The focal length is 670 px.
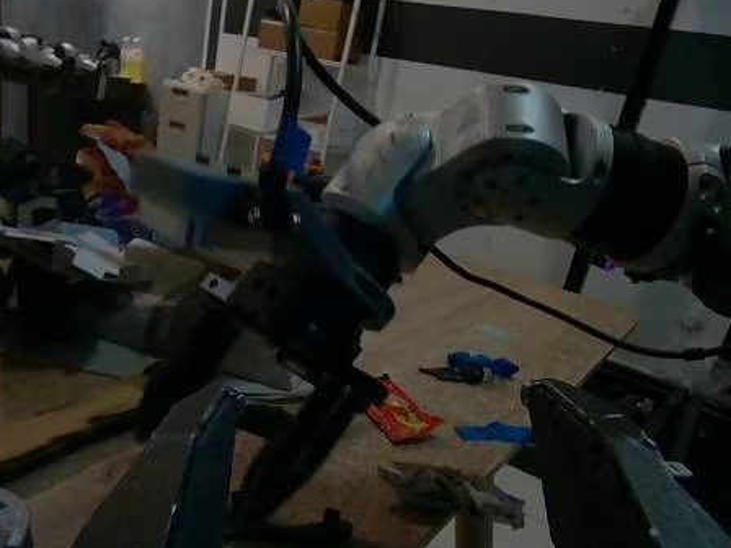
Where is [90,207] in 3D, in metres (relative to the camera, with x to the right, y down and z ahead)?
(-0.268, -0.064, 0.634)

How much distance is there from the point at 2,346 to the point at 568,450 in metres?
0.41

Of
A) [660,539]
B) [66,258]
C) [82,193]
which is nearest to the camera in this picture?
[660,539]

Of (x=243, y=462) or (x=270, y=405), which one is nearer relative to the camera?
(x=243, y=462)

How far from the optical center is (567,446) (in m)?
0.10

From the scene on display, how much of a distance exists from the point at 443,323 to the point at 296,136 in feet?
1.33

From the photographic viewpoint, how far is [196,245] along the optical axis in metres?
0.24

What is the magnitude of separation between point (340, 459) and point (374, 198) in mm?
153

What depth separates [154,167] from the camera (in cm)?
24.2

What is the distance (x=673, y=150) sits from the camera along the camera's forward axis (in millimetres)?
320

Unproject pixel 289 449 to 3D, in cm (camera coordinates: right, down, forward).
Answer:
(-3.3, 7.5, 27.6)

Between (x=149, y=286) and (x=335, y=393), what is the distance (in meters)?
0.25

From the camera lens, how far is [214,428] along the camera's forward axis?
9.1 centimetres

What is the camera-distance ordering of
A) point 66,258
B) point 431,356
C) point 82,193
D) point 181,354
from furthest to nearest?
point 82,193 > point 431,356 > point 66,258 > point 181,354

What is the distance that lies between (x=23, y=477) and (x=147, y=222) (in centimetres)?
14.5

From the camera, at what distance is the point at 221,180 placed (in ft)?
0.76

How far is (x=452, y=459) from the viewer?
0.39m

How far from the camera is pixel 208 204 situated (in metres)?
0.23

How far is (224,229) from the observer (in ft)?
0.78

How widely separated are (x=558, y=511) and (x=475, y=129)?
22.6 cm

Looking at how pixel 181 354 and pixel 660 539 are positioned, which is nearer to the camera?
pixel 660 539

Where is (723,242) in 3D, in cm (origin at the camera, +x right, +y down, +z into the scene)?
(16.5, -1.4, 31.5)

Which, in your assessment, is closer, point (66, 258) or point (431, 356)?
point (66, 258)
